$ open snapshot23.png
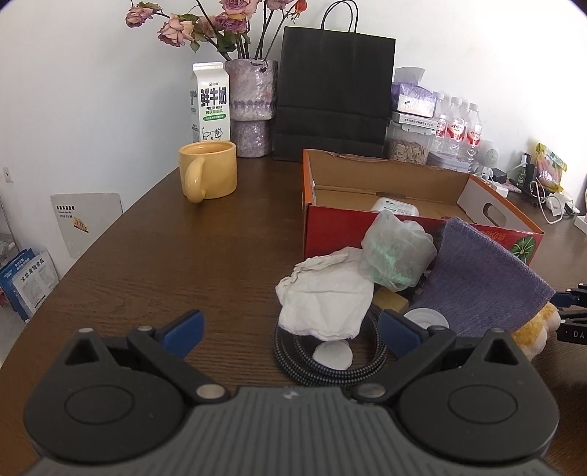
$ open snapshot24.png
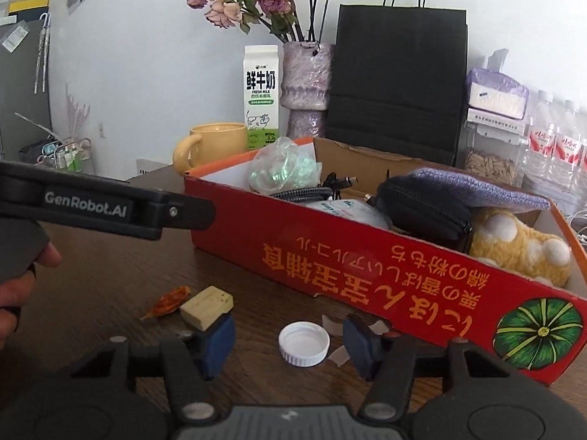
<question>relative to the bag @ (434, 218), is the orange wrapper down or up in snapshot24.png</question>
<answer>down</answer>
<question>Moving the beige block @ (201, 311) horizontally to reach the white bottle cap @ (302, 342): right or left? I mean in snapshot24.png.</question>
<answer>right</answer>
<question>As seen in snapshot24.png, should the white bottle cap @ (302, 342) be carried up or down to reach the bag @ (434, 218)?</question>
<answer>up</answer>
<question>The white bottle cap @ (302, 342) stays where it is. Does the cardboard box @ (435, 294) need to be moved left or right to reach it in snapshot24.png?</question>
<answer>left</answer>
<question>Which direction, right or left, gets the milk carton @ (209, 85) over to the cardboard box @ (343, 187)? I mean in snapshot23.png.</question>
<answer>right</answer>
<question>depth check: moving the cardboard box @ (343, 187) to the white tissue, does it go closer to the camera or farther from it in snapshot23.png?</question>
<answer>closer</answer>
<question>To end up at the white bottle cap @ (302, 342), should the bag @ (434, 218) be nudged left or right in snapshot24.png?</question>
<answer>left</answer>
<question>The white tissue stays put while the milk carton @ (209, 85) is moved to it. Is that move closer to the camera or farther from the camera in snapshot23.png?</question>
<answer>closer</answer>
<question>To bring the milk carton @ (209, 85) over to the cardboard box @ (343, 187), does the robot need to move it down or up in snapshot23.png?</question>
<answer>down</answer>
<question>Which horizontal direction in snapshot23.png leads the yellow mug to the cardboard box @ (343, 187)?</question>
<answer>right</answer>
